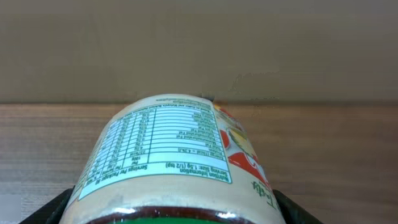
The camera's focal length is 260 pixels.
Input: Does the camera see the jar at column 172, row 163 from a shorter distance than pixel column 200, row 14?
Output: yes
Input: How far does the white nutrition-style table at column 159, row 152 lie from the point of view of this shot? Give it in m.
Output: 0.073 m
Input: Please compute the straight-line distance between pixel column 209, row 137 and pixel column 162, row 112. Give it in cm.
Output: 1.9 cm
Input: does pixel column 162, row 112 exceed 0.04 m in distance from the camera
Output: yes
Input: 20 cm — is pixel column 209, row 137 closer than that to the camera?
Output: yes
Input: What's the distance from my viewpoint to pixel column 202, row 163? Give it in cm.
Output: 7.1 cm
